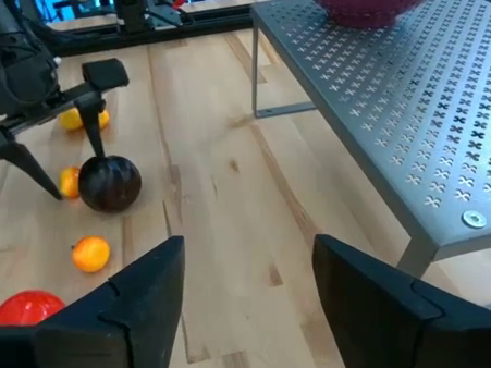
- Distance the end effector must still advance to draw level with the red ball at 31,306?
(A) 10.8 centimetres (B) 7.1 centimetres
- A
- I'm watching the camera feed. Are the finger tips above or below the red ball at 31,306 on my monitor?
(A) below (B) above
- B
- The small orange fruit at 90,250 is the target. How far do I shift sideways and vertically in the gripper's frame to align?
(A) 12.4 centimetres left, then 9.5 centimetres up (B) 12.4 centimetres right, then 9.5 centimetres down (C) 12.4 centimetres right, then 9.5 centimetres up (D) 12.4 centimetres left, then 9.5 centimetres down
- D
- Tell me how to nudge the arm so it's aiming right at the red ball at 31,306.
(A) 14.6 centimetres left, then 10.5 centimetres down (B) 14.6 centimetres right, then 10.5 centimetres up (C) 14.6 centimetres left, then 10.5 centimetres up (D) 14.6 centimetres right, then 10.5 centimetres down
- A
